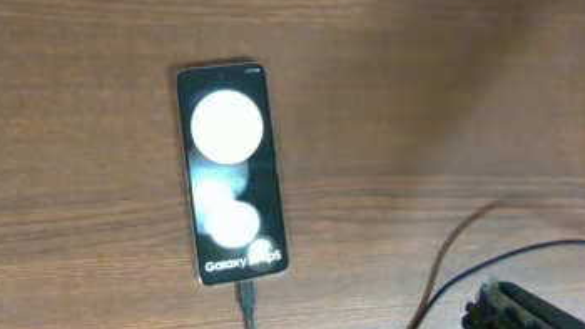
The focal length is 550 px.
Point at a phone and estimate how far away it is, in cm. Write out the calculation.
Location: (228, 141)
Opposite edges: (218, 65), (245, 277)
Span in the image = √((245 - 218)² + (277 - 65)²) = 214 px
True span ≈ 16.4 cm
Depth = focal length × true span / span in the image = 550 × 16.4 / 214 = 42.1 cm
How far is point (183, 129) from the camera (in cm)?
41.3
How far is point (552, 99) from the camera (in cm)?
49.5
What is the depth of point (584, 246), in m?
0.490
